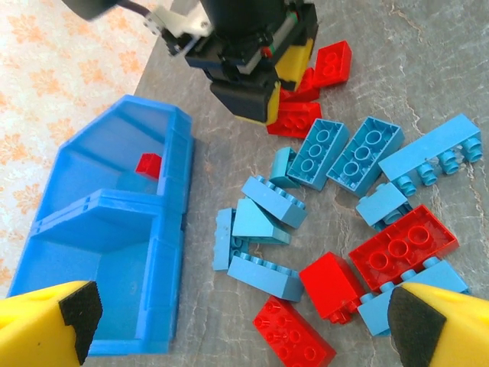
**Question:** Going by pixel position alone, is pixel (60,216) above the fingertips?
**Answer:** Yes.

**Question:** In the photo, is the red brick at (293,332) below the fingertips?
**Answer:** Yes.

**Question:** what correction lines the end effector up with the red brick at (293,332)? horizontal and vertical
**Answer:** Jog 3.9 cm right and 13.4 cm down.

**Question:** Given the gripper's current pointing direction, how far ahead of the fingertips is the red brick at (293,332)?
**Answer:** Roughly 9.2 cm ahead of the tips.

